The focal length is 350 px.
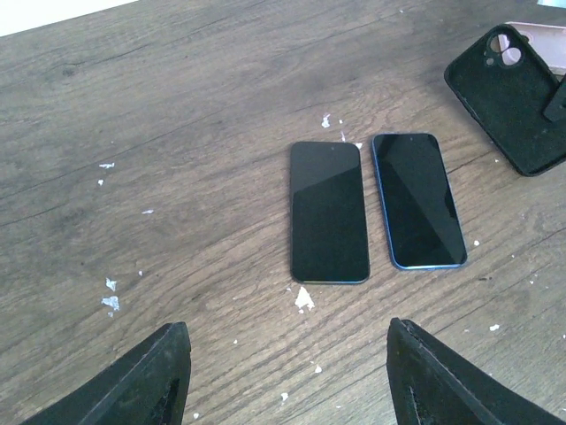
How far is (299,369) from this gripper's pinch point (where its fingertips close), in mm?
204

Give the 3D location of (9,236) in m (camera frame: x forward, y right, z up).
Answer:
(0.313, -0.254, -0.019)

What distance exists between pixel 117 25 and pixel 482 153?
1.532 feet

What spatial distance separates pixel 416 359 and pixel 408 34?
0.483 m

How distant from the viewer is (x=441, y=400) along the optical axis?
6.3 cm

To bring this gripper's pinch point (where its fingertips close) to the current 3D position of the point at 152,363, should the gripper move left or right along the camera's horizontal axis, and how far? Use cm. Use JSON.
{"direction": "left", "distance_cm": 2.8}

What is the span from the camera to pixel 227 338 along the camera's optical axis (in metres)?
0.286

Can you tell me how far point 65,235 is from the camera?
0.316 meters

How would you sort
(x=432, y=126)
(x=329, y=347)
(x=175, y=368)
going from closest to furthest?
(x=175, y=368)
(x=329, y=347)
(x=432, y=126)

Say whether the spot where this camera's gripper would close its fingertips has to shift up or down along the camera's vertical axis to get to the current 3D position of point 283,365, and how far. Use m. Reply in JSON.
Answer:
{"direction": "down", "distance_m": 0.086}

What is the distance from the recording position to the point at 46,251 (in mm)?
309

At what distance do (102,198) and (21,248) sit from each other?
80mm

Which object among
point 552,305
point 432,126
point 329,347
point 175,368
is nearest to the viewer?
point 175,368

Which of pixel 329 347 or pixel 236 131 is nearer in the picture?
pixel 329 347

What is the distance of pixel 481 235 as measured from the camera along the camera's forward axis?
33.5cm

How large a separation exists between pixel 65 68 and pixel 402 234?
0.420 meters

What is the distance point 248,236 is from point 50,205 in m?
0.193

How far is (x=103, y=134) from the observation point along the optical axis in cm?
36.5

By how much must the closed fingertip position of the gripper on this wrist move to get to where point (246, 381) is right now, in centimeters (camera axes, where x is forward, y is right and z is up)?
(17.8, -3.3, -9.6)

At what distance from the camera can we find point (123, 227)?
32.2 centimetres

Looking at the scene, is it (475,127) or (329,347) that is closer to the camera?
(329,347)

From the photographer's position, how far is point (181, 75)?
40.4 centimetres

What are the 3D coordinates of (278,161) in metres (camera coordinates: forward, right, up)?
(0.360, -0.009, 0.056)

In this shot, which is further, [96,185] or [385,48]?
[385,48]

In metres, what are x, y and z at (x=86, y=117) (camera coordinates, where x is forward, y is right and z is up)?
(0.373, -0.218, 0.107)

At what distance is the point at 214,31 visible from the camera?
43.8cm

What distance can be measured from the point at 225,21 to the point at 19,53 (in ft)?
0.819
